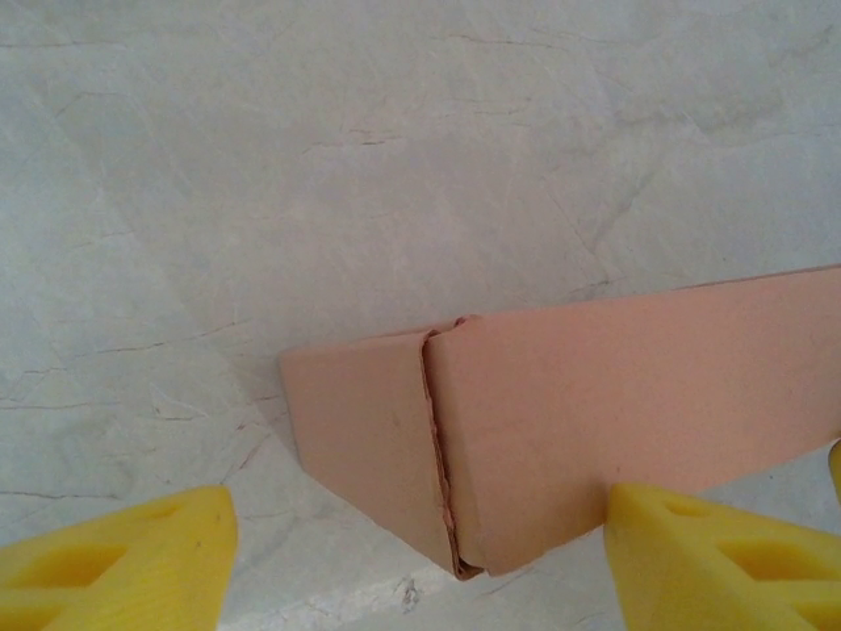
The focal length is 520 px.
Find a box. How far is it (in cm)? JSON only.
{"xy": [480, 434], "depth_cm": 8.3}
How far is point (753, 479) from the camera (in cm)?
28.3
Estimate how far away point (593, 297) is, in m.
0.237
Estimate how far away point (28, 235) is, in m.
0.142
